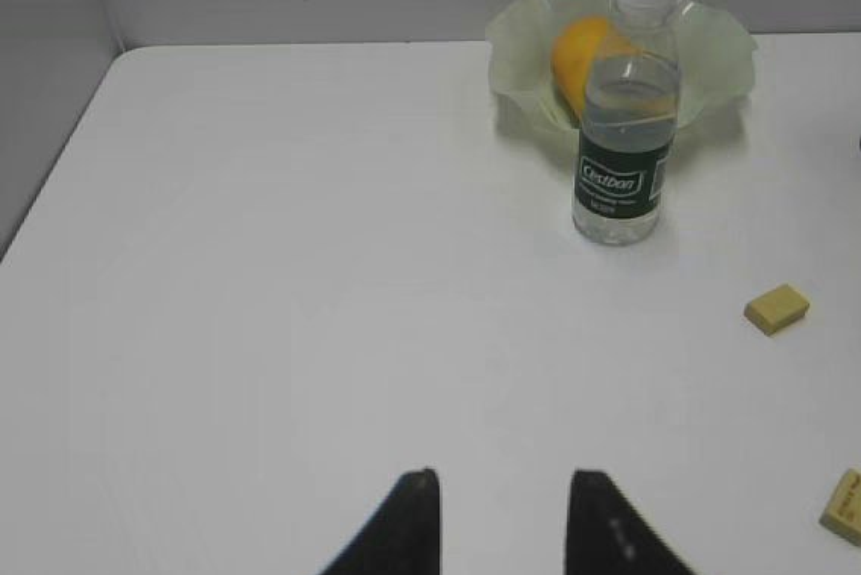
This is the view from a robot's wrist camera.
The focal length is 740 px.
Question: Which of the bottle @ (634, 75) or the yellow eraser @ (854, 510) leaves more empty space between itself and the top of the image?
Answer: the yellow eraser

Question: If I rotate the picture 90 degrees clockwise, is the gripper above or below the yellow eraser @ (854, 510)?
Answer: above

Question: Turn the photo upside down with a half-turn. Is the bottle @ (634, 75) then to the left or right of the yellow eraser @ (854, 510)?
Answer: right

